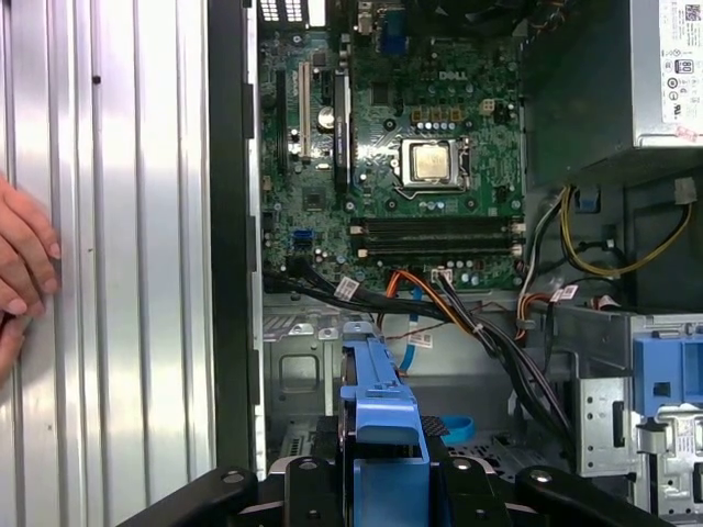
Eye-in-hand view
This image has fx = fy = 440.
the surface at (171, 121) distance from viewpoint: 16.4 inches.
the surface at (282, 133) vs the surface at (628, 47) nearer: The surface at (628, 47).
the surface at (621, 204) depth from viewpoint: 16.9 inches.
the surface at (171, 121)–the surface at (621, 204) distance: 17.6 inches.
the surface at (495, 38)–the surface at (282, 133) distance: 8.7 inches.
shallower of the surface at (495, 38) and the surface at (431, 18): The surface at (431, 18).
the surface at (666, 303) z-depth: 14.8 inches.
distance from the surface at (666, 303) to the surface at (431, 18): 12.3 inches.
